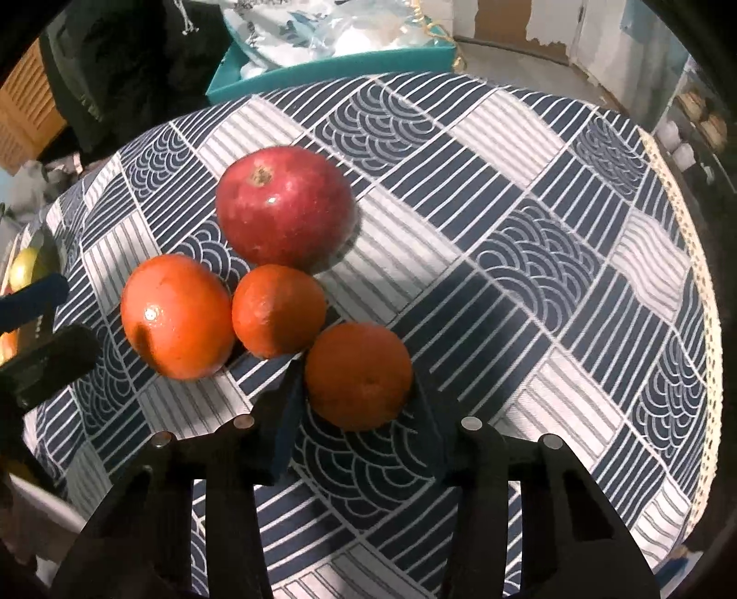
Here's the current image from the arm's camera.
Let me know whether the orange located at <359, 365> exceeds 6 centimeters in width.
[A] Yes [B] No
B
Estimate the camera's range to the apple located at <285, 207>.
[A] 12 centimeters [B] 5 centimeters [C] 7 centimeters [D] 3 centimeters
A
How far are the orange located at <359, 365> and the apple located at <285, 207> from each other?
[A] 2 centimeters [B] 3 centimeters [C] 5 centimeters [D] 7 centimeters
D
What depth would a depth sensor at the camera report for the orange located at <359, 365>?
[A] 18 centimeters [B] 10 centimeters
B
